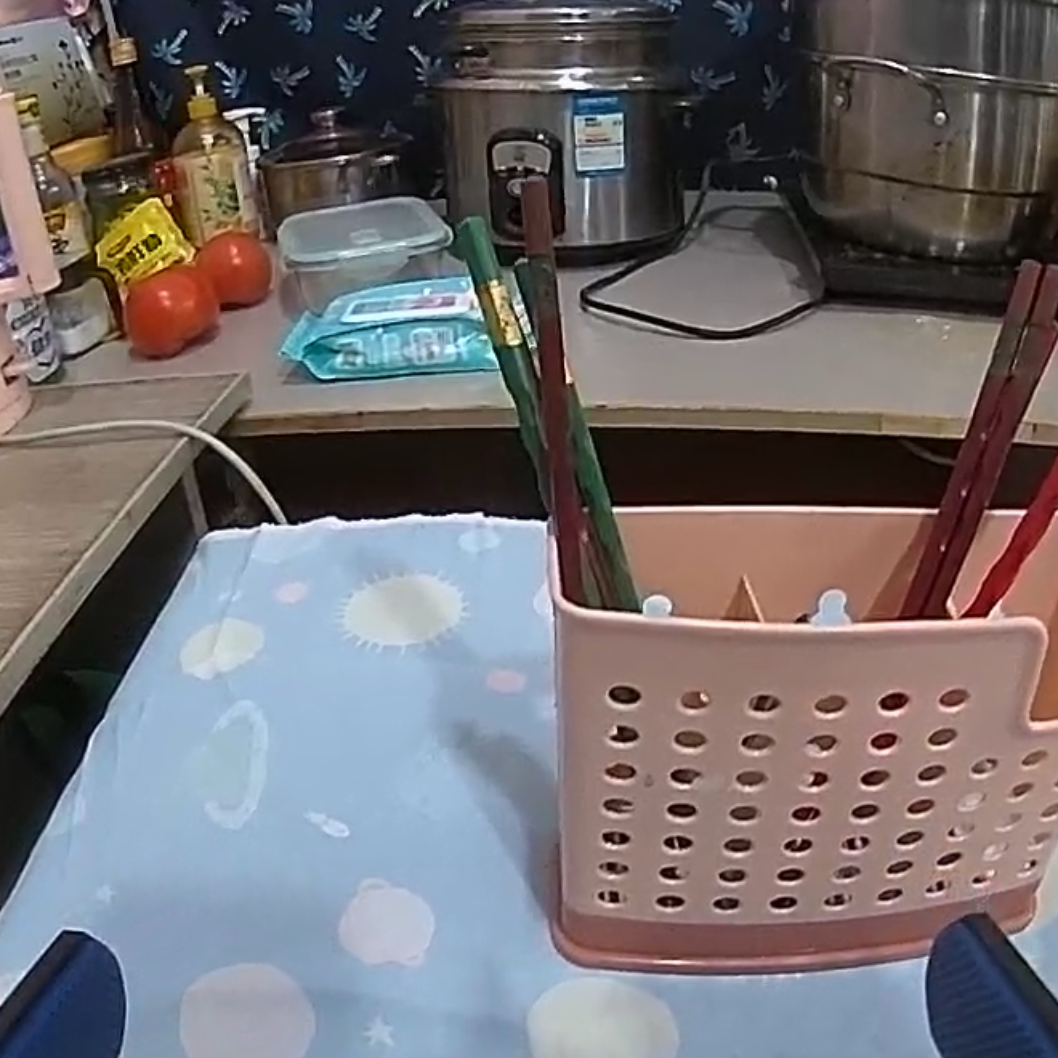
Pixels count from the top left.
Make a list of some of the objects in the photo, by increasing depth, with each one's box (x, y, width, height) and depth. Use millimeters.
- chopstick: [454, 216, 97, 302]; 271 mm
- chopstick: [518, 175, 123, 436]; 293 mm
- blue wet wipes pack: [281, 276, 216, 106]; 700 mm
- red tomato: [123, 264, 95, 95]; 779 mm
- clear plastic container: [277, 199, 181, 114]; 787 mm
- red tomato: [194, 229, 80, 82]; 861 mm

